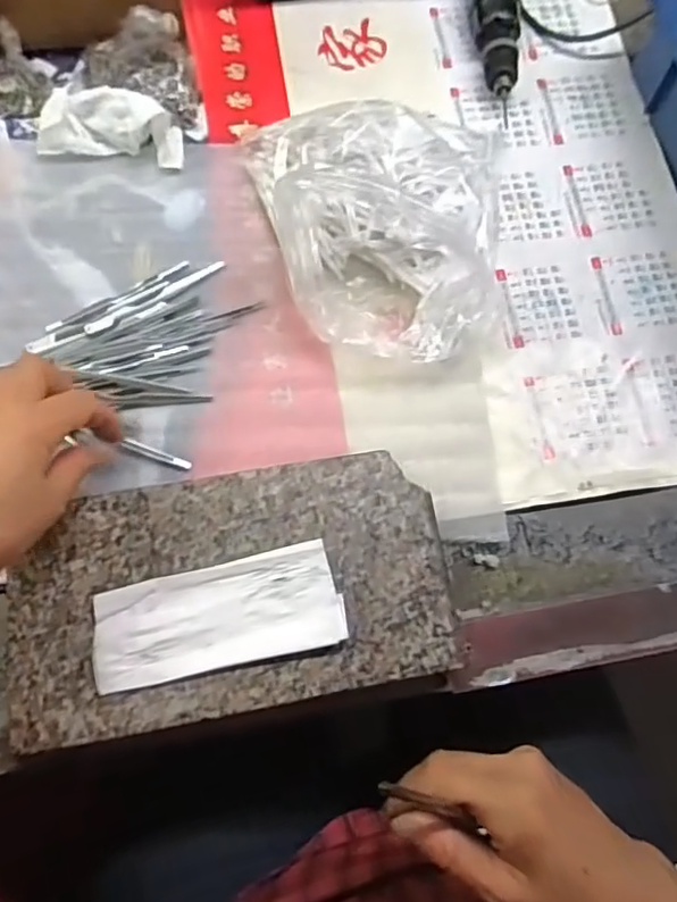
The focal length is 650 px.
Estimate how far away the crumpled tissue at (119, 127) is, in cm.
46.8
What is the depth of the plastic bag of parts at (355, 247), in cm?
43.7
